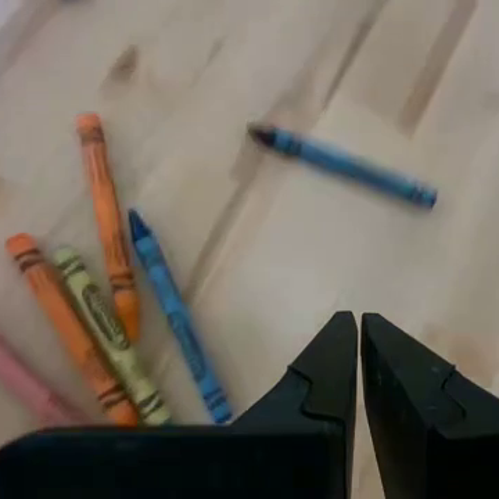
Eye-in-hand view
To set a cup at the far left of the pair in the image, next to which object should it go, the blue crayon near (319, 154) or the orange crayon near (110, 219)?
The orange crayon
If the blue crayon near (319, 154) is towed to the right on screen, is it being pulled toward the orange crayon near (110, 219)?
No
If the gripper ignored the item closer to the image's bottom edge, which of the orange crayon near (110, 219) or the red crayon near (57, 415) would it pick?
The orange crayon
